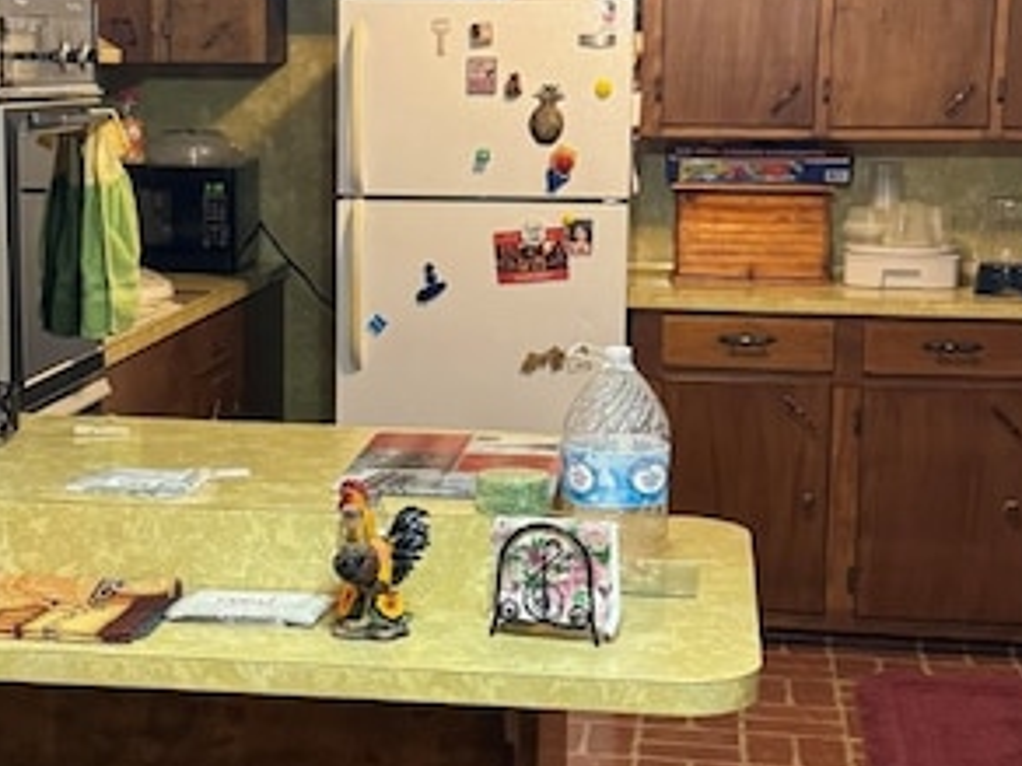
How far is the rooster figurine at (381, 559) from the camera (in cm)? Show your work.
Opposite edges: (362, 479), (345, 637)
True size ≈ 19.8 cm
Apparent size = √((362 − 345)² + (637 − 479)²) = 159 px
Focal length ≈ 1980 px
Distance = focal length × true size / apparent size = 1980 × 19.8 / 159 = 246.6 cm
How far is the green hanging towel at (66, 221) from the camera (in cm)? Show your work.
Opposite edges: (68, 131), (61, 338)
True size ≈ 36.0 cm
Apparent size = √((68 − 61)² + (338 − 131)²) = 207 px
Distance = focal length × true size / apparent size = 1980 × 36.0 / 207 = 344.3 cm
